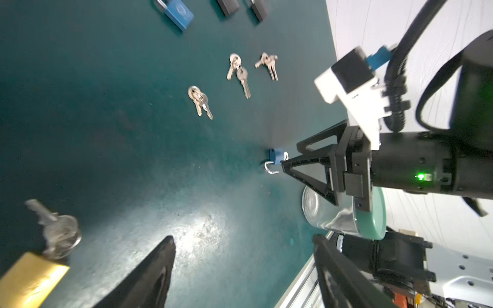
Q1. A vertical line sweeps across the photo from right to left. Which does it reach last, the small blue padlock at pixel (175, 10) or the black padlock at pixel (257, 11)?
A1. the small blue padlock

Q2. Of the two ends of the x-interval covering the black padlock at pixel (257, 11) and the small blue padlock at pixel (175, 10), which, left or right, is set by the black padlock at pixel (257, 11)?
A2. right

